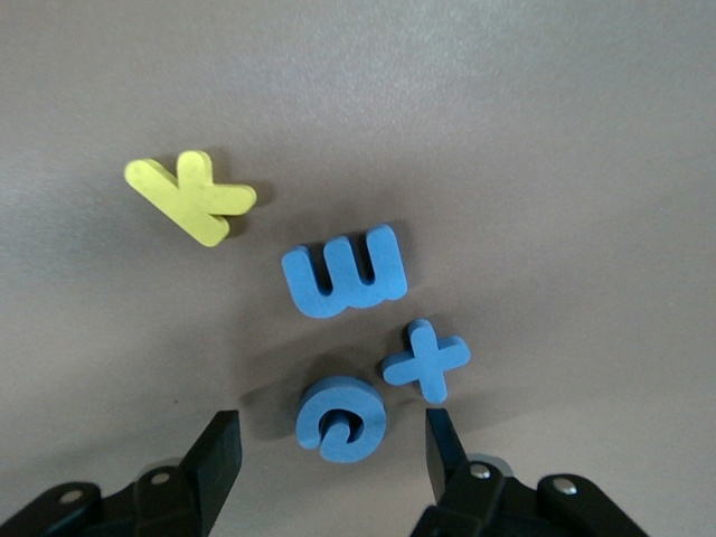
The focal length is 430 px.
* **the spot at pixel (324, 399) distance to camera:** 14.8cm
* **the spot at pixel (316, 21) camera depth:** 12.0cm
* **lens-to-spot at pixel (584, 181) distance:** 13.5cm
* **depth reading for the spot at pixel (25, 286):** 14.1cm
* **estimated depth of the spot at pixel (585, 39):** 12.3cm
